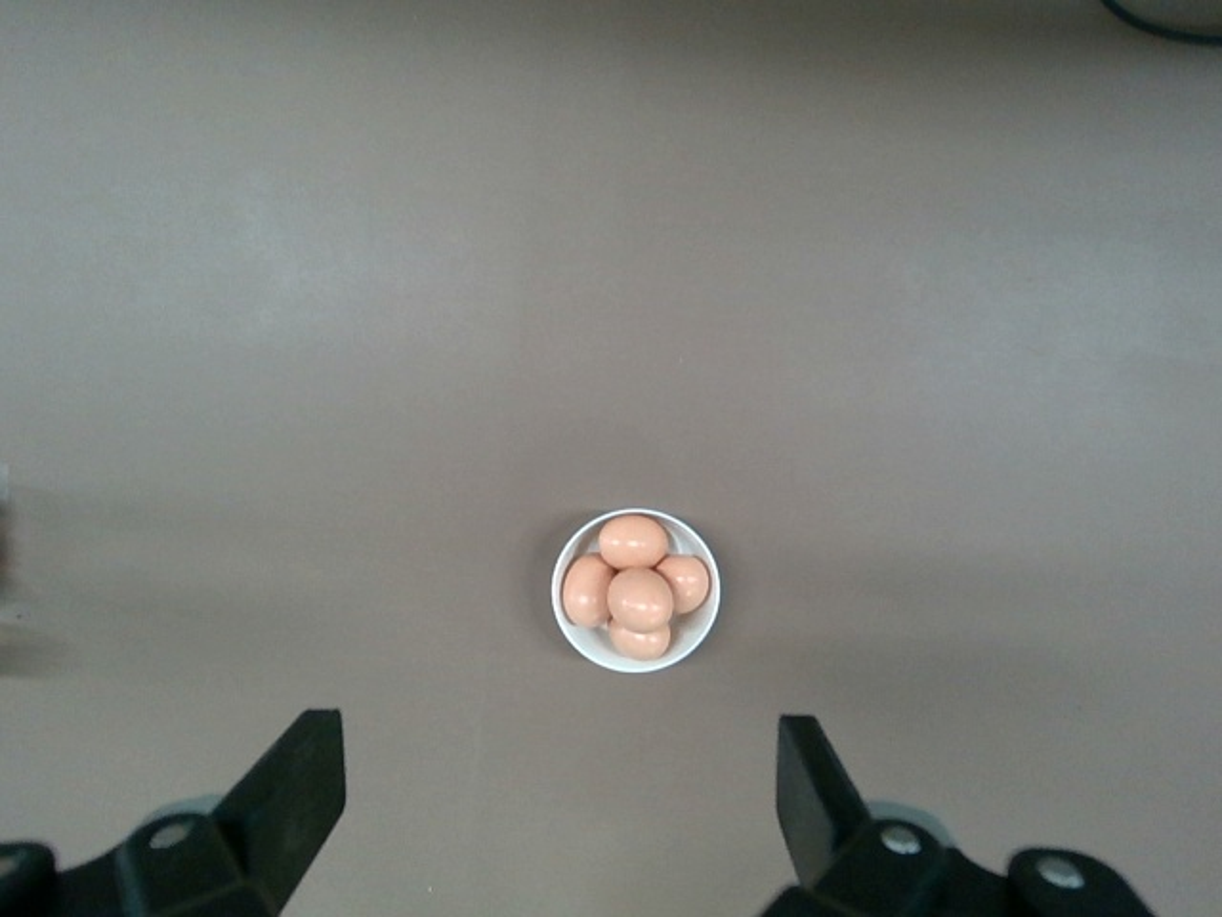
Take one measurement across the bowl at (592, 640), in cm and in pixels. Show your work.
Real span ~ 12.0 cm
Endpoints: (552, 590), (718, 590)
Span in the image = 718 - 552 = 166 px
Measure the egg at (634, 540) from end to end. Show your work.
Real span ~ 4.8 cm
Endpoints: (598, 543), (665, 538)
Span in the image = sqrt((665 - 598)**2 + (543 - 538)**2) = 67 px
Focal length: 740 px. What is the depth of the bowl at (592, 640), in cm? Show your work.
Depth = focal length * real span / span in the image = 740 * 12.0 / 166 = 53.5 cm
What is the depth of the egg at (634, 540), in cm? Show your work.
Depth = focal length * real span / span in the image = 740 * 4.8 / 67 = 53.0 cm
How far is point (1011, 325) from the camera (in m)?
0.552
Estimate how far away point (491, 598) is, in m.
0.574
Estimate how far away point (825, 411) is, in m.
0.559
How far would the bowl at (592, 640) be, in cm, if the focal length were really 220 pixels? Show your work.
Depth = focal length * real span / span in the image = 220 * 12.0 / 166 = 15.9 cm
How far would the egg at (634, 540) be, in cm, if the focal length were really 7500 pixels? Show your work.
Depth = focal length * real span / span in the image = 7500 * 4.8 / 67 = 537.3 cm
